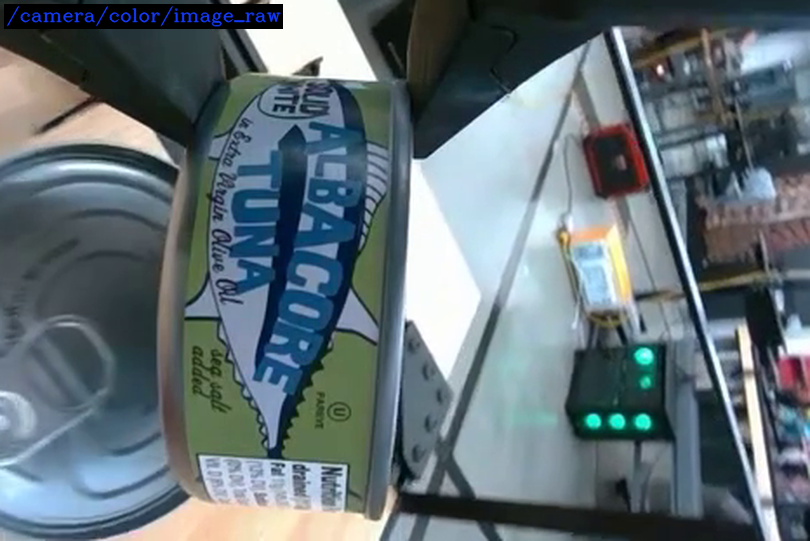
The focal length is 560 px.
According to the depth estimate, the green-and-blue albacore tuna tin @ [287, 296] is three inches from the camera.
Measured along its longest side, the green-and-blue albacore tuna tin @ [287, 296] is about three inches.
